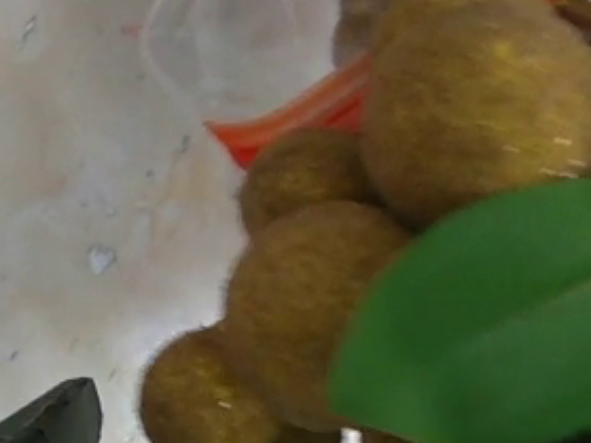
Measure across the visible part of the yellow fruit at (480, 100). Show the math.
True span ≈ 2.1 cm
Opposite edges: (453, 14), (508, 190)
Apparent span = √((508 − 453)² + (190 − 14)²) = 184 px
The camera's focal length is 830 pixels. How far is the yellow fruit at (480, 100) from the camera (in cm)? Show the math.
Depth = focal length × true span / apparent span = 830 × 2.1 / 184 = 9.5 cm
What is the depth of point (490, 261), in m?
0.084
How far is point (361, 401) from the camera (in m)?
0.086
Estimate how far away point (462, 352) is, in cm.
8.4
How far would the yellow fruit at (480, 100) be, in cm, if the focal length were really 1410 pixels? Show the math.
Depth = focal length × true span / apparent span = 1410 × 2.1 / 184 = 16.1 cm
